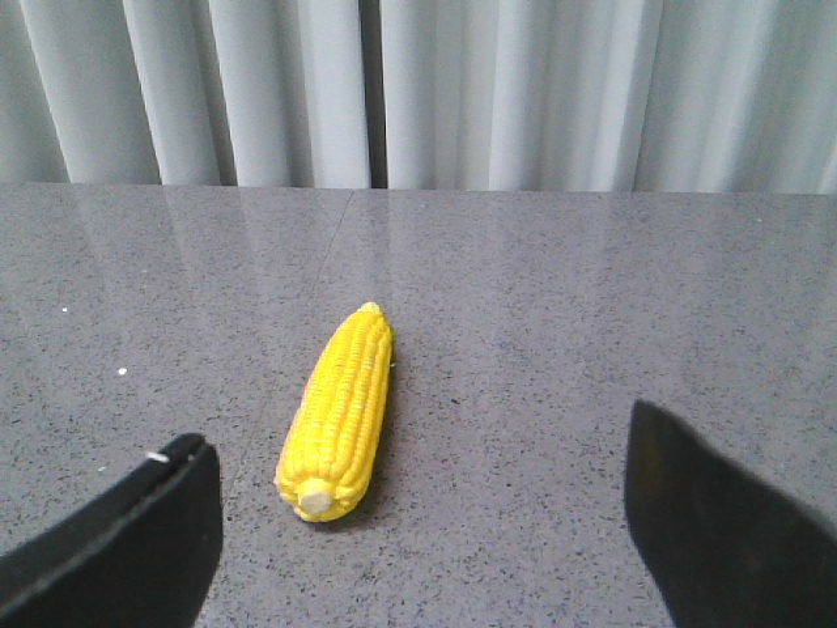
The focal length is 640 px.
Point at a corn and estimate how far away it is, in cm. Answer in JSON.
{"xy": [323, 470], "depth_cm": 31.3}
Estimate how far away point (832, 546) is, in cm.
7.3
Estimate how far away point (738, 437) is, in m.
0.389
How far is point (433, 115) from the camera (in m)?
0.711
